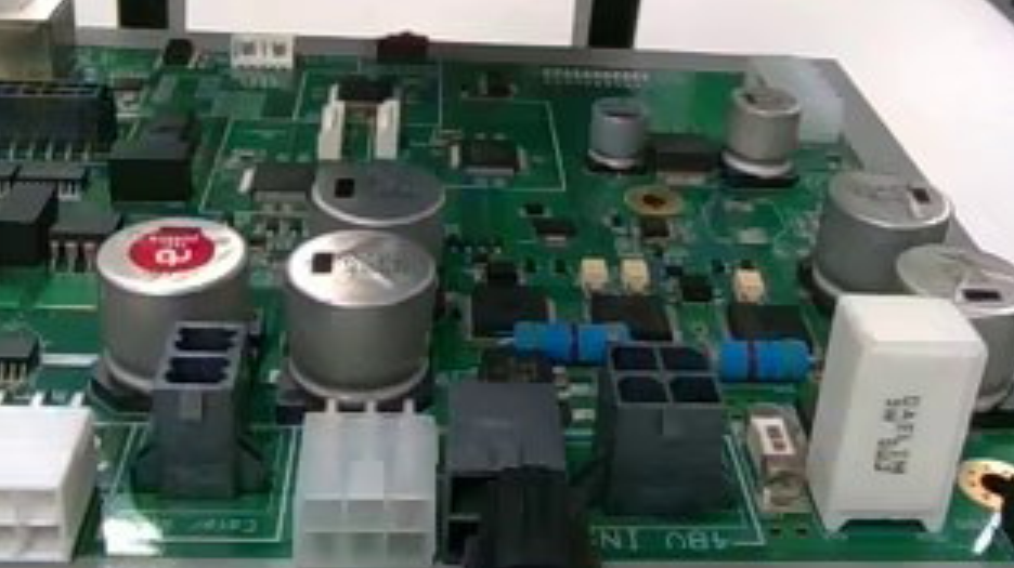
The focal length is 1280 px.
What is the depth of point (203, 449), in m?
0.138
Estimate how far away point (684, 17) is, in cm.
72.6
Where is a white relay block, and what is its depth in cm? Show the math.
Location: (892, 404)
Endpoints: (872, 521), (917, 295)
Apparent size = sqrt((917 - 872)^2 + (521 - 295)^2) = 230 px
True size: about 2.5 cm
Depth = focal length * true size / apparent size = 1280 * 2.5 / 230 = 13.9 cm
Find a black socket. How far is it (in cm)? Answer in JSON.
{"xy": [505, 436], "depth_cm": 13.6}
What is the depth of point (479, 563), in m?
0.116
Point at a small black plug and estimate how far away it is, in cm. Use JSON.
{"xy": [524, 559], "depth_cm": 11.4}
